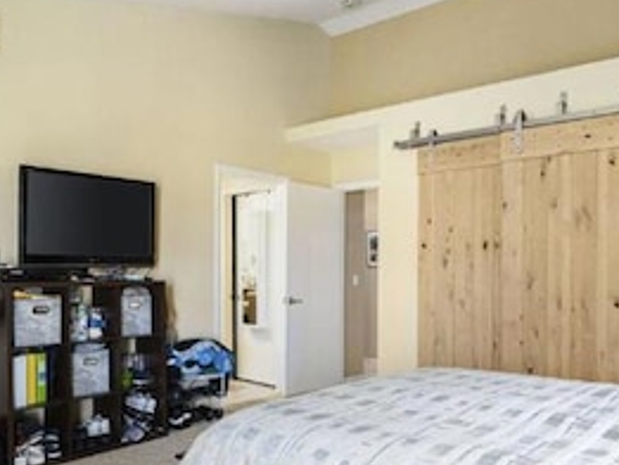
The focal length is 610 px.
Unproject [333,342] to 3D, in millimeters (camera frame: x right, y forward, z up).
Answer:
(206, 5457, -1026)

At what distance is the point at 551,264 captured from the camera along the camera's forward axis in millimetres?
3505

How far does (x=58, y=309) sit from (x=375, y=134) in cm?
270

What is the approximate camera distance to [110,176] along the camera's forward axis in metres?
3.99

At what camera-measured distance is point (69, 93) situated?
3.88 m

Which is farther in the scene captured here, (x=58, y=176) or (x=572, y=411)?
(x=58, y=176)

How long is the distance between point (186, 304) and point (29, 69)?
72.7 inches

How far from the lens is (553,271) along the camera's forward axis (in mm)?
3494

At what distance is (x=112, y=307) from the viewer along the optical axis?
12.5ft

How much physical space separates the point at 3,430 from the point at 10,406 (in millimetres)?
154

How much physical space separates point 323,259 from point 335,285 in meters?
0.30

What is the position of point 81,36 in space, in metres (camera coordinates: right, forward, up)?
(-1.46, 3.95, 1.23)

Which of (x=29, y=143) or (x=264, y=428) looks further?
(x=29, y=143)

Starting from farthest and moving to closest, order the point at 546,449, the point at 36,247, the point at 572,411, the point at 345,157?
1. the point at 345,157
2. the point at 36,247
3. the point at 572,411
4. the point at 546,449

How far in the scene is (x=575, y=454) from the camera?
142cm

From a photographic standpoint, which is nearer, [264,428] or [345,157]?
[264,428]

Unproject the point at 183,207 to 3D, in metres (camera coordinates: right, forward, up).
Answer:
(-0.92, 4.42, 0.16)

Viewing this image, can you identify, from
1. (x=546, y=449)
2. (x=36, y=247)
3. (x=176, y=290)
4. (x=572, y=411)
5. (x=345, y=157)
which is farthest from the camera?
(x=345, y=157)

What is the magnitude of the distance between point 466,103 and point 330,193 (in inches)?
69.2

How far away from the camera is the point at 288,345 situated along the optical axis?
501cm

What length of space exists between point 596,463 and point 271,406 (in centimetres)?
91

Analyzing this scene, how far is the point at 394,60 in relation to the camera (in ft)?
15.8

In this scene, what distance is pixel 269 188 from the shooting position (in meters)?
5.20
